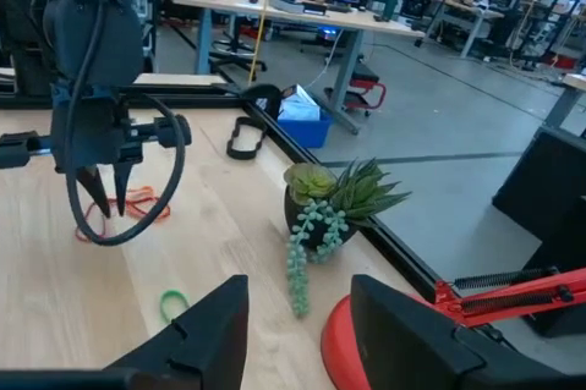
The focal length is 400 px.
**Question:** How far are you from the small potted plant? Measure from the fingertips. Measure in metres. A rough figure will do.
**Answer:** 0.33 m

